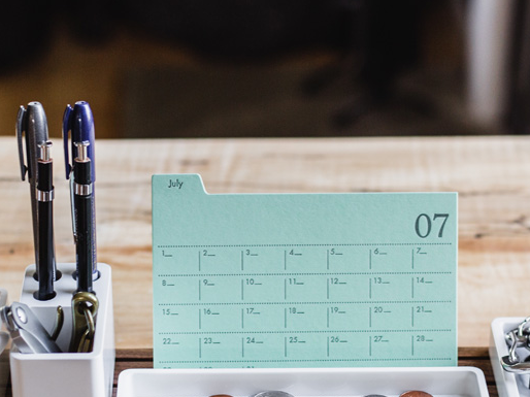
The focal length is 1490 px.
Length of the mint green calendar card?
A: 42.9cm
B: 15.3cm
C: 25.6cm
B
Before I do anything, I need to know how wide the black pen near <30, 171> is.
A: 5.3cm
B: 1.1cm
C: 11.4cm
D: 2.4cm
B
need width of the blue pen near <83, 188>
1.2cm
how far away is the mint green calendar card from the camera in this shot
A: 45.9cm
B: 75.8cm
B
